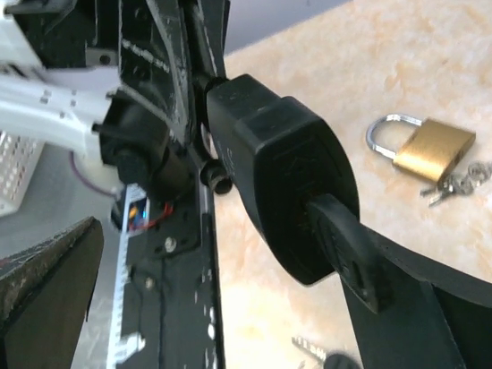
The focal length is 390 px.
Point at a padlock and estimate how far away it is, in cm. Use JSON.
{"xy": [437, 145], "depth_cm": 38.1}
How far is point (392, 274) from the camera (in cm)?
9.5
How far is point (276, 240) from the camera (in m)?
0.11
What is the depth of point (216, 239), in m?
0.46
